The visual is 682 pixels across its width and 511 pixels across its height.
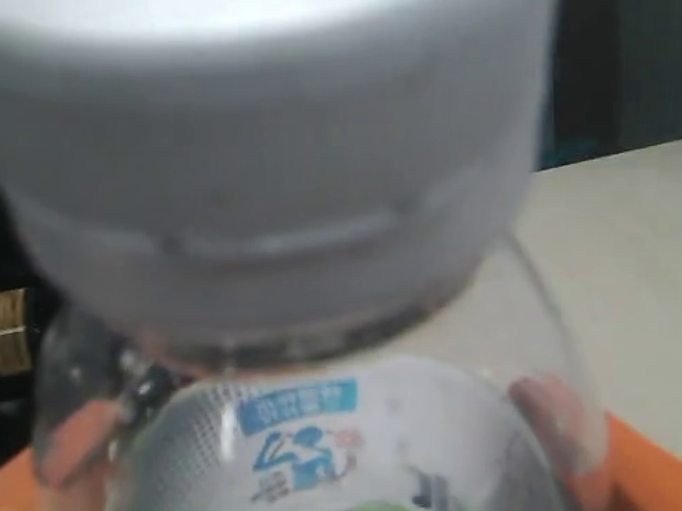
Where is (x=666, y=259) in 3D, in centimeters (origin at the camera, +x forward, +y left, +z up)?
(65.6, -30.8, -0.4)

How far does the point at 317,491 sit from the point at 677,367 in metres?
0.543

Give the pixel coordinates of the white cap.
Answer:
[245, 127]

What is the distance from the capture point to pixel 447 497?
0.222 ft

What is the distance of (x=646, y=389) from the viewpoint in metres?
0.523

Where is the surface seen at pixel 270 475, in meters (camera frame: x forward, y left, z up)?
(0.066, 0.007, -0.022)

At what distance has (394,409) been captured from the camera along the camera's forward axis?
6.9cm

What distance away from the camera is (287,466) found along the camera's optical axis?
6.7 cm

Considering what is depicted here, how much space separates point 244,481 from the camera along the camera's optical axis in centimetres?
6.6

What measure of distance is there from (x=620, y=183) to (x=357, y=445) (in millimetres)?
797

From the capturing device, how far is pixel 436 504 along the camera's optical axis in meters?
0.068

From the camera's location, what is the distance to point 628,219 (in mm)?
723

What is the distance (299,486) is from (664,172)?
83.2 cm

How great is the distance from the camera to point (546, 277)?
656 millimetres

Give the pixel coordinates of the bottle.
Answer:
[339,499]
